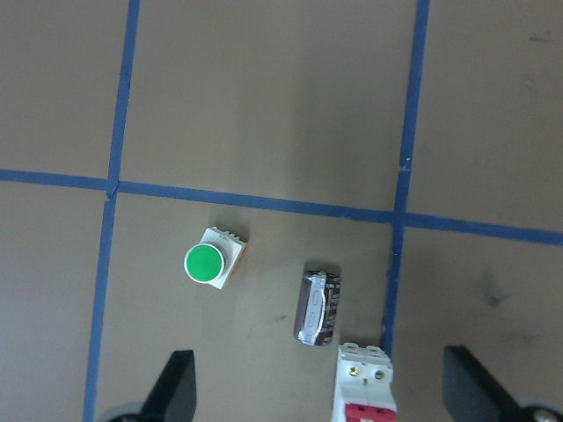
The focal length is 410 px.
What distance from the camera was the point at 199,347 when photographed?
335 mm

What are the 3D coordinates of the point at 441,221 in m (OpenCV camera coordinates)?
(0.124, 0.009, 0.323)

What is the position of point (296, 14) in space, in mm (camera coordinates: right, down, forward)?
(9, -161, 334)

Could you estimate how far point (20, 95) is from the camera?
0.35m

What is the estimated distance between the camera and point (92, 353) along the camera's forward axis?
1.120ft

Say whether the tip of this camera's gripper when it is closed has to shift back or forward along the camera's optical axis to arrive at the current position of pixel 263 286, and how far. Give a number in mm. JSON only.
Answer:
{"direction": "forward", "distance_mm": 172}

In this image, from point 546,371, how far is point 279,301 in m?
0.21

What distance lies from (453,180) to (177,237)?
8.99 inches

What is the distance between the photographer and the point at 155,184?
13.38 inches

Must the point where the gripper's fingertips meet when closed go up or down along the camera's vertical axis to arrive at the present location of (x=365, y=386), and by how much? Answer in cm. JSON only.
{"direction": "down", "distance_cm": 6.4}

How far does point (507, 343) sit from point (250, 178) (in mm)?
242

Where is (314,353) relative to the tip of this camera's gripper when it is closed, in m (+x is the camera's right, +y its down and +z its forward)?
(0.012, 0.057, 0.168)

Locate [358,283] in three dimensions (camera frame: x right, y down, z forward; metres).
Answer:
(0.059, 0.059, 0.327)

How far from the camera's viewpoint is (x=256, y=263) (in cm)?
33.3

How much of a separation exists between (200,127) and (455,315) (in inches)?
10.07

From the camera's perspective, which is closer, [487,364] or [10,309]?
[487,364]

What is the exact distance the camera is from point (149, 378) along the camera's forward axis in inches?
13.29

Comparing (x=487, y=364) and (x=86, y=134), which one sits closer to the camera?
(x=487, y=364)

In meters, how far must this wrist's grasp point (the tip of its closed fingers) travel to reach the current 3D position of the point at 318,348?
0.18

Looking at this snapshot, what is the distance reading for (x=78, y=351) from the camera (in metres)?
0.34

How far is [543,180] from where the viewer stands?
0.32 meters

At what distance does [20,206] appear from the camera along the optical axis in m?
0.35

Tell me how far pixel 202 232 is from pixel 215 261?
2.74 inches

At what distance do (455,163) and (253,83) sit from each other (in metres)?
0.17
